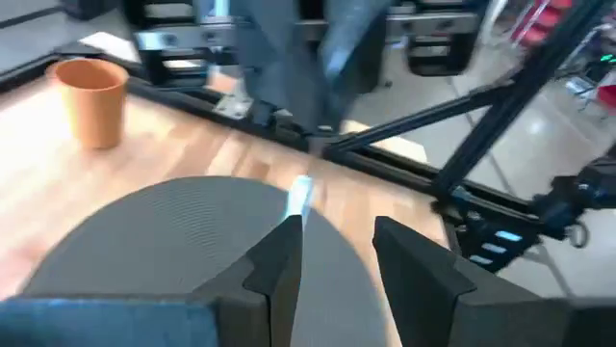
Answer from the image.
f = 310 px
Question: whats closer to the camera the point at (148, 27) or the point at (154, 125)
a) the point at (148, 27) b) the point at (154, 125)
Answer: a

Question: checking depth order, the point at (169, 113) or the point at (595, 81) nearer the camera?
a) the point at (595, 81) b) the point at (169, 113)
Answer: b

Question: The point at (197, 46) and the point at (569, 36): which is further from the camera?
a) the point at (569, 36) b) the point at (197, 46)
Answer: a

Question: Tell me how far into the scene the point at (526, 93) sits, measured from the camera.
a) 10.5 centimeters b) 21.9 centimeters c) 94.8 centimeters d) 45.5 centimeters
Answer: d

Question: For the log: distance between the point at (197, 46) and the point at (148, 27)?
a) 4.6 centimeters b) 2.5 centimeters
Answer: b

